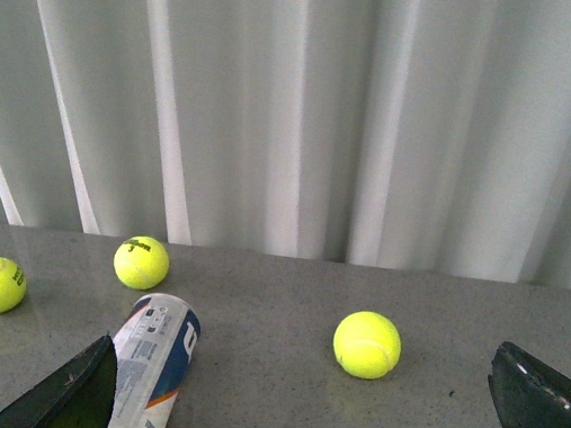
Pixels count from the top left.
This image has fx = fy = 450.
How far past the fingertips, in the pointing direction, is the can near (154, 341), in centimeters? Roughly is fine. 24 centimeters
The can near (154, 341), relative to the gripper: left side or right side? Left
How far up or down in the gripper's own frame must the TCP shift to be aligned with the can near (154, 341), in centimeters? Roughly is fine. Down by 21 centimeters
